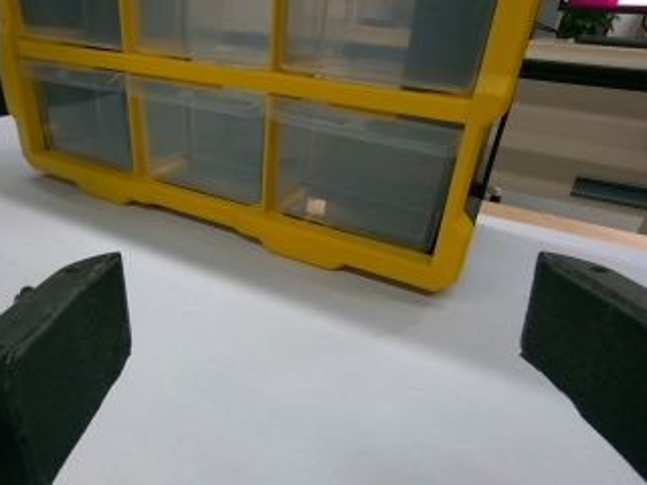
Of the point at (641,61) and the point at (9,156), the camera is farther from the point at (641,61).
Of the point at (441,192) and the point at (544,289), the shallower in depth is the point at (544,289).
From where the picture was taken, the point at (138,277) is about 26.6 centimetres away.
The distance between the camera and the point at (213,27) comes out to 27.9 centimetres.
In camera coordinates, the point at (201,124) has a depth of 31.2 centimetres.
